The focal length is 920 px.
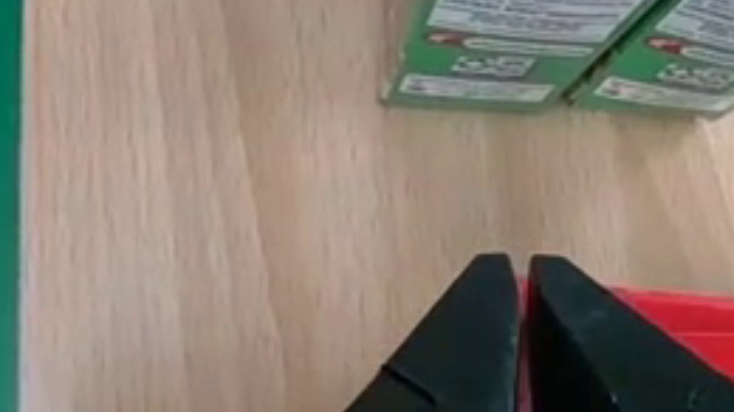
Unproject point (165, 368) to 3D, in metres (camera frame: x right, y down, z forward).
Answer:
(-0.046, 0.037, 0.222)

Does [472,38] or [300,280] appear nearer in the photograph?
[472,38]

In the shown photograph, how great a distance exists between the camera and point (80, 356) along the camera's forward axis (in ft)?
0.722

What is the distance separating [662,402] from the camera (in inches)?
2.75

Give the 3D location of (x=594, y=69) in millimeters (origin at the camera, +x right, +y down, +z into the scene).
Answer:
(54, -32, 214)

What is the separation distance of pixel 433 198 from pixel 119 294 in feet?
0.258

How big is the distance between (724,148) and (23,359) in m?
0.184

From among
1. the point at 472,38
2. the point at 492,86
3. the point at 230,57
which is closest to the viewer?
the point at 472,38

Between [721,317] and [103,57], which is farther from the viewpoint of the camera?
[103,57]

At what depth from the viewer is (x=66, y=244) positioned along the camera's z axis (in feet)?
0.734

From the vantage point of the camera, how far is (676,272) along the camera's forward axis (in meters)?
0.239

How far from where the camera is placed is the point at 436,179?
236 mm

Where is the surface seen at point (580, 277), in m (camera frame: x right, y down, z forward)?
(0.023, 0.008, 0.099)

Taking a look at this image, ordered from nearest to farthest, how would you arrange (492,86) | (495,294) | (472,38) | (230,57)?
(495,294)
(472,38)
(492,86)
(230,57)

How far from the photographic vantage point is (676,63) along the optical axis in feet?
0.648

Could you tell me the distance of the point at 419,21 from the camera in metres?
0.179

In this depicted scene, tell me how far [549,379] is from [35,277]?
162mm

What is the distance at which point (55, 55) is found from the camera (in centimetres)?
23.1

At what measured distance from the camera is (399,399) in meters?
0.072

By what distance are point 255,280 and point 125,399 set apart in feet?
0.129

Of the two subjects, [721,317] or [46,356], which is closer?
[721,317]

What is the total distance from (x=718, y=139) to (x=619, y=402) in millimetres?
195

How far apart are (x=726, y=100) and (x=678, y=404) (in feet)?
0.553
